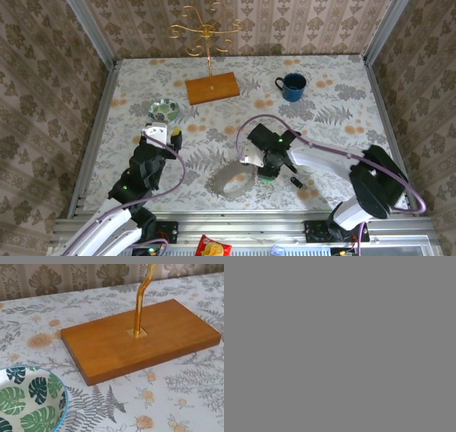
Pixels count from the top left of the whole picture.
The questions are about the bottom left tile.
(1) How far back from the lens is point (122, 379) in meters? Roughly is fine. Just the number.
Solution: 0.40
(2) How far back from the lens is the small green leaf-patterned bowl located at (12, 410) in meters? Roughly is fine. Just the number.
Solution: 0.34
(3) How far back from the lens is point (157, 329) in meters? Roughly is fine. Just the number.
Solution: 0.46
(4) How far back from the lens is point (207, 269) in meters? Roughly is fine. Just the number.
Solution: 0.66
